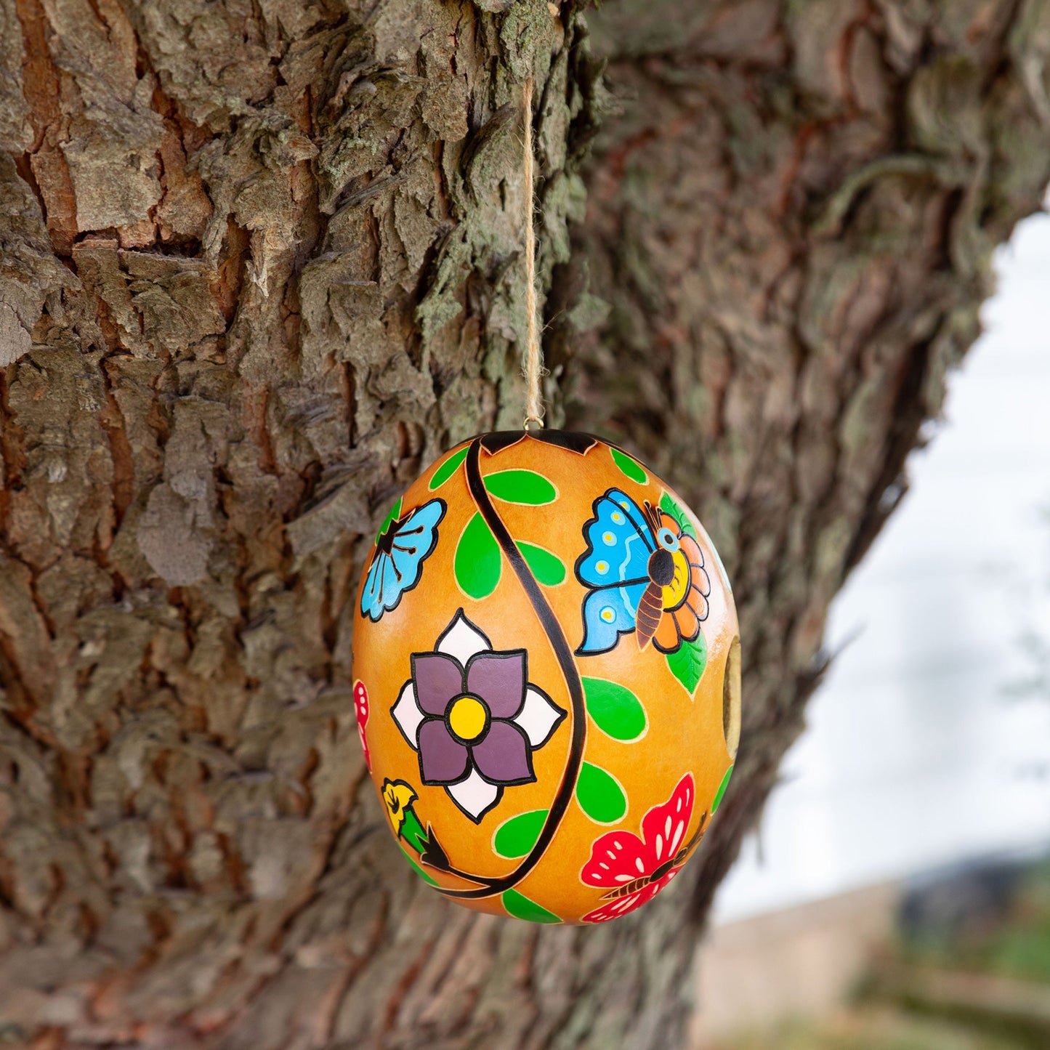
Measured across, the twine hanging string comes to 0.003 m.
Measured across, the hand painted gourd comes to 0.114 m.
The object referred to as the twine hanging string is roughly 0.108 m long.
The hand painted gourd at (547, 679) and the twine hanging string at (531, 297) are 0.119 m apart.
